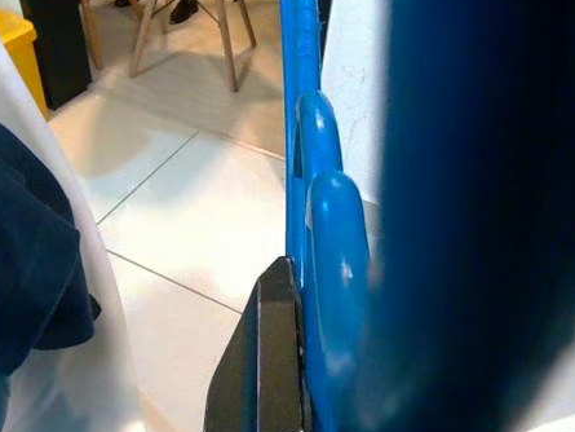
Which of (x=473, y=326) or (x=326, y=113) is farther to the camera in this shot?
(x=326, y=113)

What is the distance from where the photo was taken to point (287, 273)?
90 millimetres

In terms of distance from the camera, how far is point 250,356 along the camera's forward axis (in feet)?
0.251

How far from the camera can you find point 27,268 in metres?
0.277

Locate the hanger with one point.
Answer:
(301, 159)

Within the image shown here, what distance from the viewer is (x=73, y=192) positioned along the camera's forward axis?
1.656ft

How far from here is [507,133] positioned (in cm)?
6.8

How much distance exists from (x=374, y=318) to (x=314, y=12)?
0.264 feet

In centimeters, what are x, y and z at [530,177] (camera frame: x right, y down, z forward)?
(3.2, -0.5, 6.9)

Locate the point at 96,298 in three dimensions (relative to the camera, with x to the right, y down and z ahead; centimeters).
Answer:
(-18.9, 8.1, 50.0)

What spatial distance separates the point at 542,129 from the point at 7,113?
0.471m

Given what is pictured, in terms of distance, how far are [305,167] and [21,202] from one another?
0.238 metres

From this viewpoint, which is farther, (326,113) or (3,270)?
(3,270)

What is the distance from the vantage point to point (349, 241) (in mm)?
71

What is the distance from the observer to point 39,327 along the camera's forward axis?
299mm

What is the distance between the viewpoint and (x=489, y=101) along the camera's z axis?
69 millimetres

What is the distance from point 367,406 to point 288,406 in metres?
0.010
